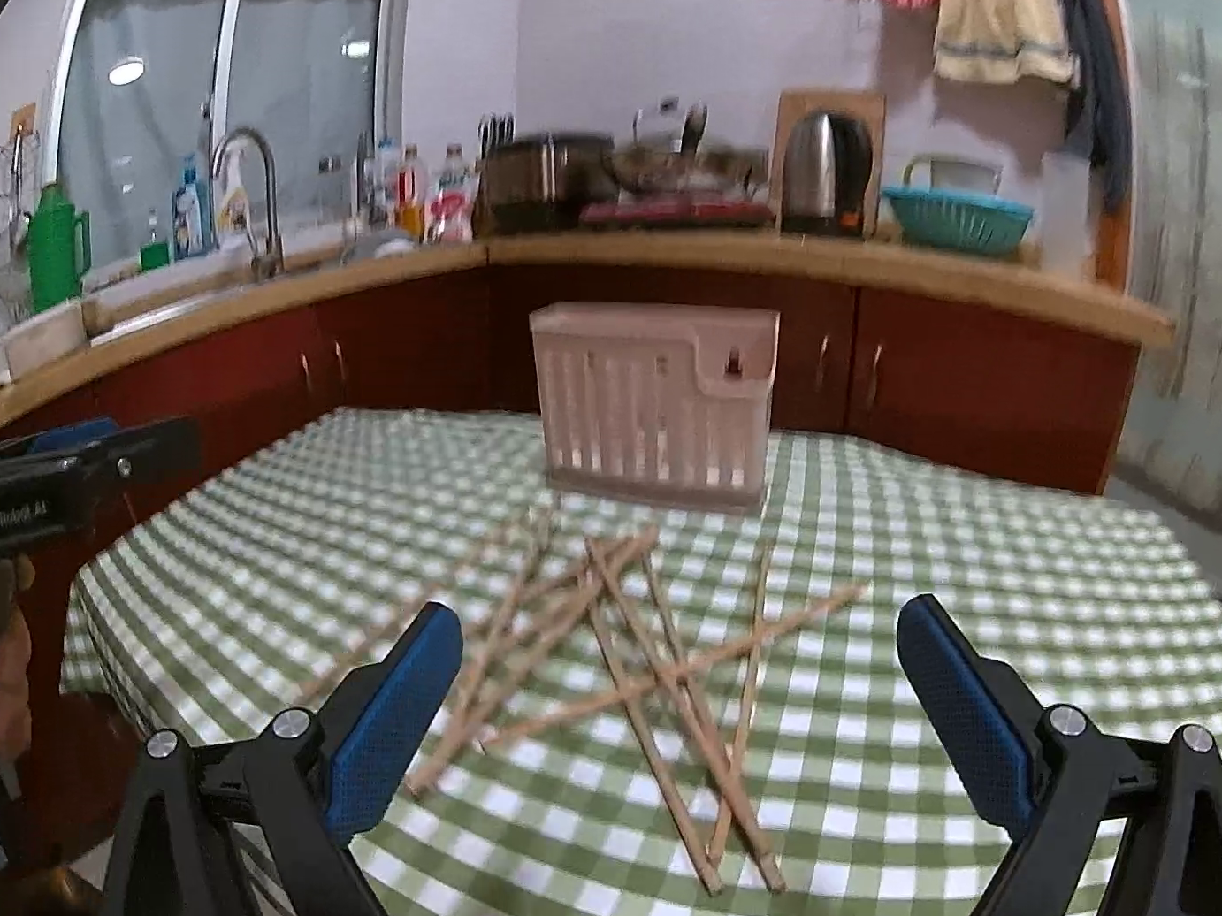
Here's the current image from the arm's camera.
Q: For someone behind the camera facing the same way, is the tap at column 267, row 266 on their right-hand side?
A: no
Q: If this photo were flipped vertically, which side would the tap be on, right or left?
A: left
